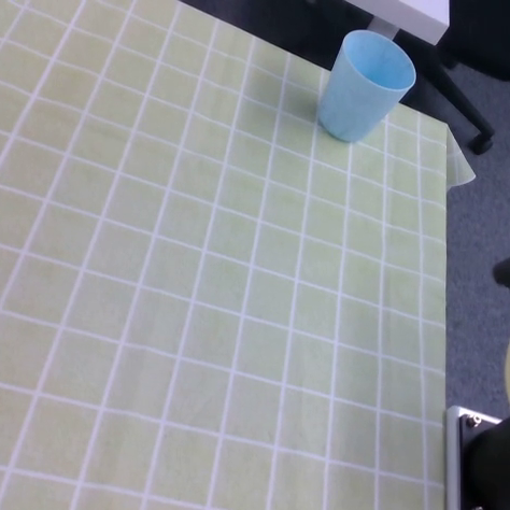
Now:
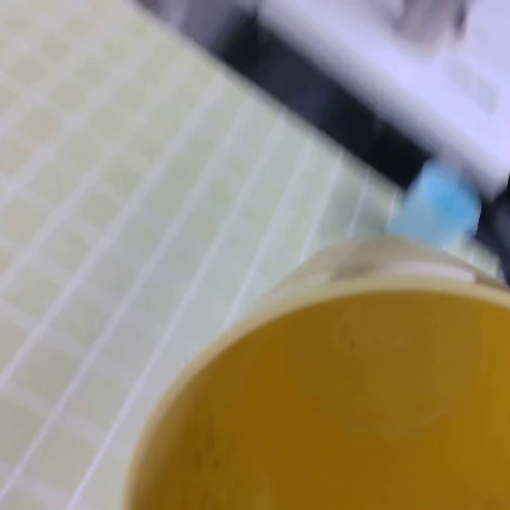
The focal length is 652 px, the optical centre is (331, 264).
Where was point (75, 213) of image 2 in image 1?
out of view
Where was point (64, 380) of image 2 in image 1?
out of view
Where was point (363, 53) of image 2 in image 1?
out of view
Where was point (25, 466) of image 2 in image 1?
out of view
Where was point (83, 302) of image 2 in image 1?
out of view
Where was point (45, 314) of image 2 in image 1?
out of view
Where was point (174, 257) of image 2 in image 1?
[74, 179]
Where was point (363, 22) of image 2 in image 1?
out of view
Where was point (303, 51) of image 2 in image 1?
out of view
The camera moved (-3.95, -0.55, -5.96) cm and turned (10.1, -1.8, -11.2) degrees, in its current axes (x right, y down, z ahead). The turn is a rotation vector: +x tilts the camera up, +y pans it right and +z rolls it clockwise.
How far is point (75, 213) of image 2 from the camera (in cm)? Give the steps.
Match in image 1: out of view, so can't triangulate
Estimated depth ≈ 59.3 cm
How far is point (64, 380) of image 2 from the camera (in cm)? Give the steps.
Match in image 1: out of view, so can't triangulate
Estimated depth ≈ 49.5 cm
